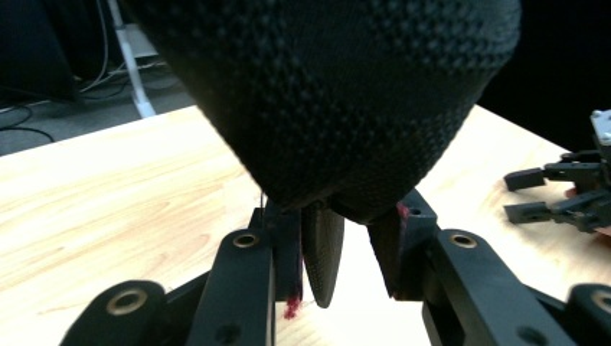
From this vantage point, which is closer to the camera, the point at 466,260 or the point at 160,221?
the point at 466,260

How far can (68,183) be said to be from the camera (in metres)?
0.377

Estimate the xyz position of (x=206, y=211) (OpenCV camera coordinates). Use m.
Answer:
(-0.151, 0.058, 0.478)

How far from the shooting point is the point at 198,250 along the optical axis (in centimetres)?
40.1

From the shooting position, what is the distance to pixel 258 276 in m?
0.062

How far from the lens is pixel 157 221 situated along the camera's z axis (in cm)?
40.6

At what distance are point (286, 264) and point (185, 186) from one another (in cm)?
46.0

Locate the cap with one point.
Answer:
(339, 92)

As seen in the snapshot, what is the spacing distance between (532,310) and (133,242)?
38.9 centimetres

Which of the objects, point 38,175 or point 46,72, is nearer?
point 38,175

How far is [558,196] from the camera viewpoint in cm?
49.1

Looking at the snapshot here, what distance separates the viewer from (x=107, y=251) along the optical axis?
33.0 cm

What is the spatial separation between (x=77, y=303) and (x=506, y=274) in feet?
1.095

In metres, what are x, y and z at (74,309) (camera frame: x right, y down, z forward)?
(-0.200, 0.117, 0.267)

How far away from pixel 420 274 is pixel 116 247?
35.5 centimetres

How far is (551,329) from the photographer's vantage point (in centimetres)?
4.9

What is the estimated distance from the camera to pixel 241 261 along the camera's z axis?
66 millimetres

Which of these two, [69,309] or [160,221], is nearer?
[69,309]
